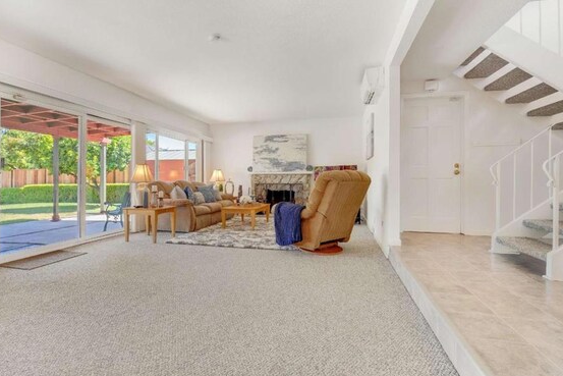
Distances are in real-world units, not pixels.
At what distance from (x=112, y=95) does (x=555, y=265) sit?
18.8ft

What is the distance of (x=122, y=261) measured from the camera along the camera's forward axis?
319cm

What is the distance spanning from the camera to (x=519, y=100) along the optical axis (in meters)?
4.04

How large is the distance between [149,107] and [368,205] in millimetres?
4658

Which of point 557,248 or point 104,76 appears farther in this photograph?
point 104,76

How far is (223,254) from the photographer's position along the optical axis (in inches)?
138

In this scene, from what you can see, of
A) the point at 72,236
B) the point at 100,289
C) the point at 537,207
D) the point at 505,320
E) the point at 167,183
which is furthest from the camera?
the point at 167,183

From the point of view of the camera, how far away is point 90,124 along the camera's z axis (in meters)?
4.41

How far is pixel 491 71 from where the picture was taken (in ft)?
12.6

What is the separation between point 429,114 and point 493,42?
4.42 feet

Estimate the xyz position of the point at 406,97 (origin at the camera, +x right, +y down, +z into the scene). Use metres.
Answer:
(1.87, -1.36, 4.39)

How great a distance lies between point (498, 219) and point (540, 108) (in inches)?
74.1

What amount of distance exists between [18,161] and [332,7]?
3.99 meters

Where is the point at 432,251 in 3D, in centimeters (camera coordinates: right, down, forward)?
(163, 68, 321)

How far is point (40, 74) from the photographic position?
3433 millimetres

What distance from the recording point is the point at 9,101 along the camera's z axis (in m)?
3.24

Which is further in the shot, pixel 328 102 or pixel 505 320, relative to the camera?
pixel 328 102

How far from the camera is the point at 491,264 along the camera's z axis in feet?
8.99

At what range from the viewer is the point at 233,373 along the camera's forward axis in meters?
1.34

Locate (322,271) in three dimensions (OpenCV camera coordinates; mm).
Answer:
(397, 825, 2887)

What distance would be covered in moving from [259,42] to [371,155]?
2.69m

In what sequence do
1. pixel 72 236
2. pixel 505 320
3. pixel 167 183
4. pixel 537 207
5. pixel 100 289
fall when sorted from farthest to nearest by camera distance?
1. pixel 167 183
2. pixel 72 236
3. pixel 537 207
4. pixel 100 289
5. pixel 505 320

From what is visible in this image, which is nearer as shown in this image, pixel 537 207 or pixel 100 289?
pixel 100 289
